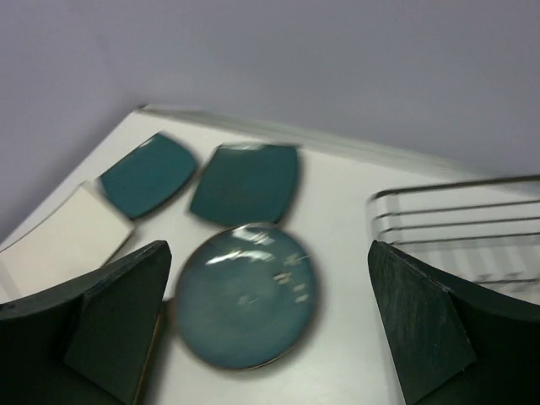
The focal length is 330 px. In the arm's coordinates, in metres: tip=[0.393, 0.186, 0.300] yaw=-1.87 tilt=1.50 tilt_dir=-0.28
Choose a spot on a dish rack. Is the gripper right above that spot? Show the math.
Dish rack: pixel (475, 229)
Going straight down, the gripper lands at: (338, 371)
Offset right in the picture ≈ 0.198 m
Offset up in the picture ≈ 0.158 m
Picture right, in the arm's axes = (cos(yaw), sin(yaw)) = (cos(-1.87), sin(-1.87)) = (-0.295, -0.956)
Picture up, in the arm's axes = (-sin(yaw), cos(yaw)) = (0.956, -0.295)
Move = offset right * picture right + offset up * picture up = 0.198 * (-0.295, -0.956) + 0.158 * (0.956, -0.295) = (0.093, -0.236) m
New position = tip + move = (0.393, 0.186) + (0.093, -0.236) = (0.486, -0.050) m
Distance to move = sqrt(0.093^2 + (-0.236)^2) = 0.254 m
Lined up (within 0.02 m)? 0.254 >= 0.02, so no
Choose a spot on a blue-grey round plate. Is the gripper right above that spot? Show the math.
Blue-grey round plate: pixel (245, 303)
Going straight down, the gripper lands at: (338, 371)
Offset right in the picture ≈ -0.114 m
Offset up in the picture ≈ 0.088 m
Picture right, in the arm's axes = (cos(yaw), sin(yaw)) = (cos(-1.87), sin(-1.87)) = (-0.295, -0.956)
Picture up, in the arm's axes = (-sin(yaw), cos(yaw)) = (0.956, -0.295)
Move = offset right * picture right + offset up * picture up = -0.114 * (-0.295, -0.956) + 0.088 * (0.956, -0.295) = (0.118, 0.083) m
New position = tip + move = (0.393, 0.186) + (0.118, 0.083) = (0.511, 0.269) m
Distance to move = sqrt(0.118^2 + 0.083^2) = 0.144 m
Lined up (within 0.02 m)? 0.144 >= 0.02, so no
